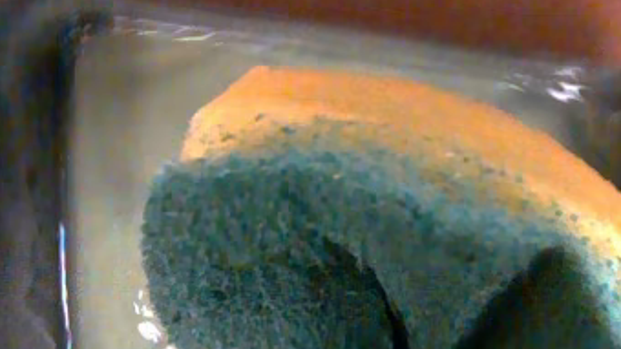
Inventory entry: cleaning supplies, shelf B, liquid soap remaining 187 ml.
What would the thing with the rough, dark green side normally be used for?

Scrubbing and cleaning

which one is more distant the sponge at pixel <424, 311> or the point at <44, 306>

point at <44, 306>

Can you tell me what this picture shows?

A close-up of what looks like an orange sponge with a rough dark green side, resting on a shiny, pale greyish surface with a dark edge on the left.

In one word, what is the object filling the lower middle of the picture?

Sponge

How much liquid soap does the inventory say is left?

187 ml

